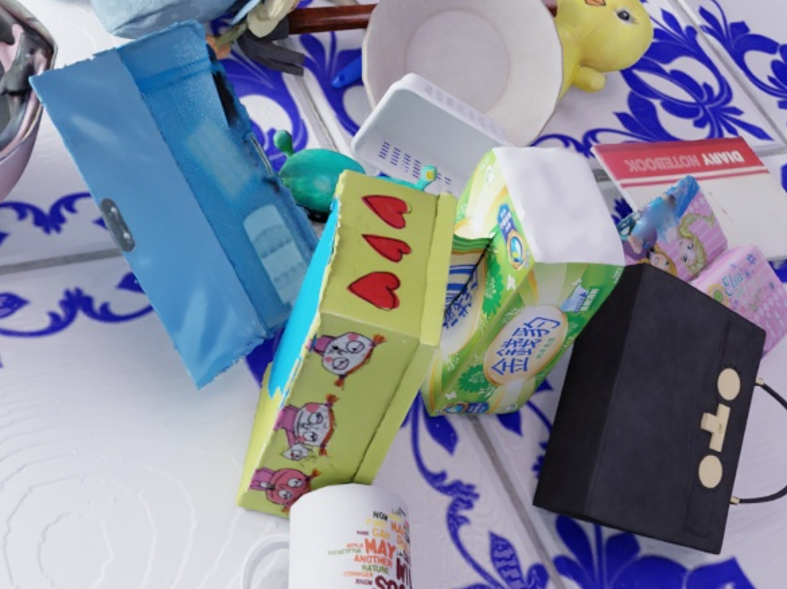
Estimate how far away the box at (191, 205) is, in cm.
85.4
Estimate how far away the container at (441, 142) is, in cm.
103.3
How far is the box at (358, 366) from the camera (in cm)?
77.0
